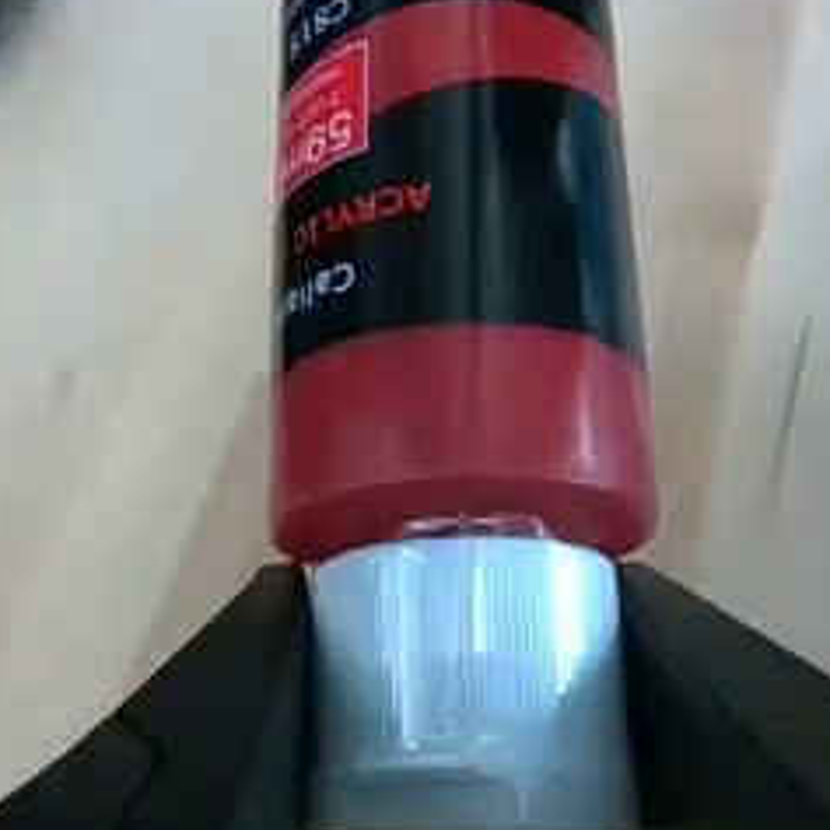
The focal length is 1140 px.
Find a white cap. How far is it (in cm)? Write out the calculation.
Pixel: (471, 744)
Opposite edges: (313, 684), (621, 684)
Size in pixels = 621 - 313 = 308 px
Actual size ~ 2.4 cm
Distance = focal length * actual size / size in pixels = 1140 * 2.4 / 308 = 8.9 cm
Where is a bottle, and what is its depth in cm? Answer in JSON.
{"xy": [464, 453], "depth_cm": 8.6}
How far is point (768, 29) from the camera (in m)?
0.232
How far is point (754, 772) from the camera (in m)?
0.074
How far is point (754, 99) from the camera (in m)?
0.222
